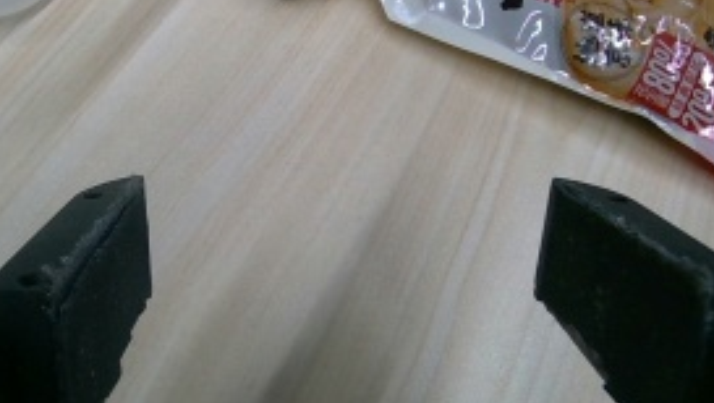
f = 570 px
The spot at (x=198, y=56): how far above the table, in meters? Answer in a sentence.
The spot at (x=198, y=56) is 0.000 m above the table.
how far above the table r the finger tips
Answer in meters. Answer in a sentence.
The fingertips are 0.035 m off the table.
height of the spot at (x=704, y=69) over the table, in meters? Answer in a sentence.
Measured up from the table, the spot at (x=704, y=69) is at 0.016 m.
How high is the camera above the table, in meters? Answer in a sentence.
The lens's height over the table is 0.140 m.
